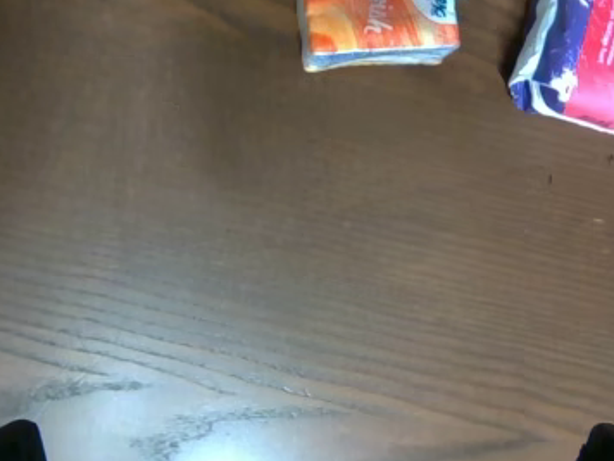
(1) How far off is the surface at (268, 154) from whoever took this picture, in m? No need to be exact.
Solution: ~0.29 m.
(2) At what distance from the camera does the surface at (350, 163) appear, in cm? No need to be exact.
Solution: ~29 cm.
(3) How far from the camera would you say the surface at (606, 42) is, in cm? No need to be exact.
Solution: ~25 cm.
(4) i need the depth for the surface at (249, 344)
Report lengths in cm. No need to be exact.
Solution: ~29 cm.
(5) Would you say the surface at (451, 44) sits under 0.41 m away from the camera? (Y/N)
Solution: Y.
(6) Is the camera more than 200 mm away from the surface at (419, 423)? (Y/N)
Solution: Y.
